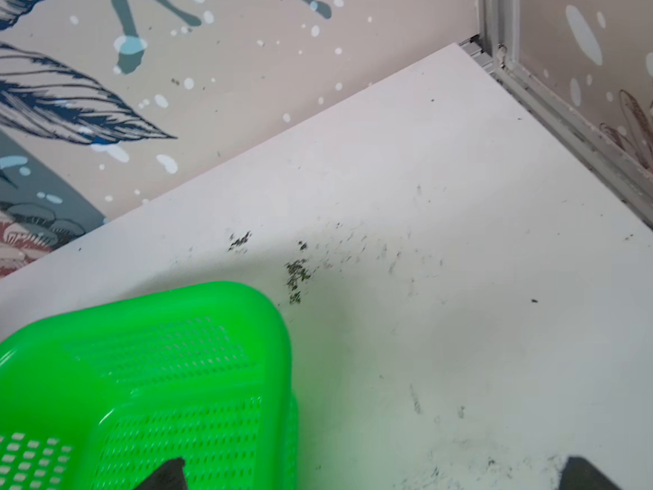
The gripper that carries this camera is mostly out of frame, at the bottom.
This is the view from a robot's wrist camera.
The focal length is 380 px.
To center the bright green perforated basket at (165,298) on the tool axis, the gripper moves 15.2 centimetres left and 5.5 centimetres down.
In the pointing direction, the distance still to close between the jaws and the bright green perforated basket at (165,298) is 16.7 centimetres.
